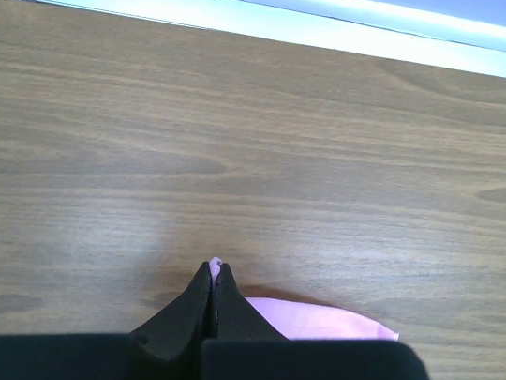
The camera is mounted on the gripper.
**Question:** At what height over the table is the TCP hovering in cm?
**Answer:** Roughly 4.3 cm.

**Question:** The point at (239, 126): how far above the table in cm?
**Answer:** Roughly 0.0 cm.

